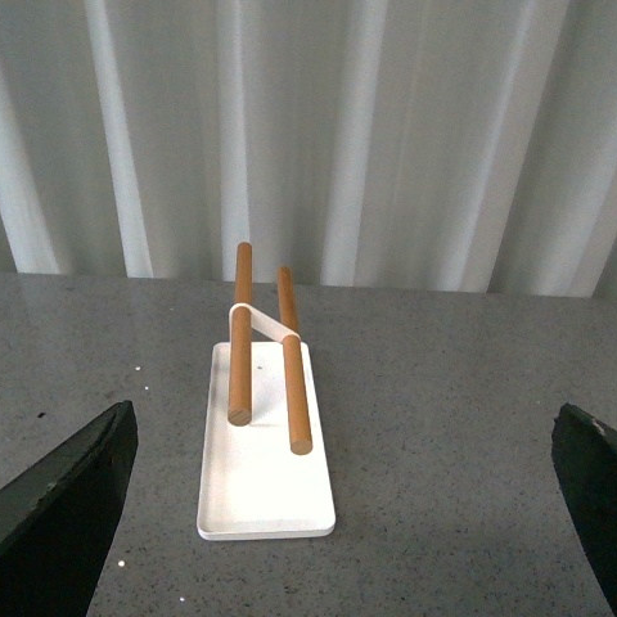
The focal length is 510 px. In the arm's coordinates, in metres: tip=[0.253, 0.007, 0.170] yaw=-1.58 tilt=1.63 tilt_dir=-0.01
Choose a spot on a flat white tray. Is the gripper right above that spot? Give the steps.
Flat white tray: pixel (268, 495)
Where the gripper would land: below the picture
Gap right in the picture ≈ -0.021 m
Gap up in the picture ≈ 0.224 m
Picture right, in the arm's axes = (cos(yaw), sin(yaw)) = (cos(-1.58), sin(-1.58)) = (-0.009, -1.000)
Picture up, in the arm's axes = (-sin(yaw), cos(yaw)) = (1.000, -0.009)
Move = gap right * picture right + gap up * picture up = -0.021 * (-0.009, -1.000) + 0.224 * (1.000, -0.009) = (0.224, 0.019) m
Target = tip + move = (0.253, 0.007) + (0.224, 0.019) = (0.477, 0.026) m
Distance to move = sqrt(0.224^2 + 0.019^2) = 0.225 m
Lined up (within 0.02 m)? 0.225 >= 0.02, so no
